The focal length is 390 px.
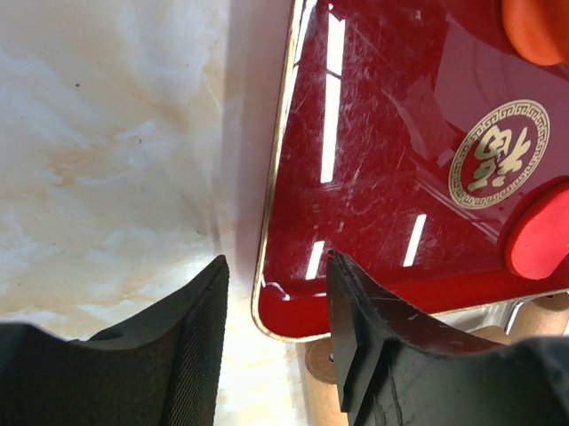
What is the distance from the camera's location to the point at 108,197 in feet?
0.43

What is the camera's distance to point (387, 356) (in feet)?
0.22

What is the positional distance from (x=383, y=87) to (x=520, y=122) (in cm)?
7.7

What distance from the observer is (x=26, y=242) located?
12.9 centimetres

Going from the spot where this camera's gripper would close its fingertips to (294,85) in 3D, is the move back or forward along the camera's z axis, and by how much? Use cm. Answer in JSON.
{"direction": "back", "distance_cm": 2.1}

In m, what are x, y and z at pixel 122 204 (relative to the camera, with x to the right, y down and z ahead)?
(-0.057, -0.003, 0.133)

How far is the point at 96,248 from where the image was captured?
0.456ft

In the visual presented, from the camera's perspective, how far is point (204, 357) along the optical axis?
0.289 feet

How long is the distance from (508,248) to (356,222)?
0.11 meters

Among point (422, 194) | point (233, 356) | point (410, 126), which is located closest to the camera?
point (410, 126)

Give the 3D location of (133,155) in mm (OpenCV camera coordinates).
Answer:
(-49, -19, 125)

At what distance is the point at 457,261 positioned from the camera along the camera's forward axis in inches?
8.30

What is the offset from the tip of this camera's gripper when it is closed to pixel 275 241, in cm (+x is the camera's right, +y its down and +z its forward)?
(-0.3, -0.7, 1.3)

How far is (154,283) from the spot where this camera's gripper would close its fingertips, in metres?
0.05

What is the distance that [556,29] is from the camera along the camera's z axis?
13.4 cm

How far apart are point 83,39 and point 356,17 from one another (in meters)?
0.08

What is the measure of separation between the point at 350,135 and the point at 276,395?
0.548 ft

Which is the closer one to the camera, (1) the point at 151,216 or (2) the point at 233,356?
(1) the point at 151,216

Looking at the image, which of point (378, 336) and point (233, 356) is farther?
point (233, 356)

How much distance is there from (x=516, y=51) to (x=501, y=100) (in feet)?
0.07

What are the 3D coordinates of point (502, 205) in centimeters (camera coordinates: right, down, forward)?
(11.3, -0.4, 19.9)

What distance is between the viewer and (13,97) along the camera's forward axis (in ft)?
0.35

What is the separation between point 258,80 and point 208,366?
0.288ft

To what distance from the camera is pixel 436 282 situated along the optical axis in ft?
0.70

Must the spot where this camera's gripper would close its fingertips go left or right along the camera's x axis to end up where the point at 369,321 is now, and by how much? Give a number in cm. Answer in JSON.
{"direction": "right", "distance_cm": 2.0}

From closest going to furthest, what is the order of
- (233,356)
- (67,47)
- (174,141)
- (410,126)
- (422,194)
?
(67,47)
(174,141)
(410,126)
(422,194)
(233,356)

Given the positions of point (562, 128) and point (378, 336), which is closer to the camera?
point (378, 336)
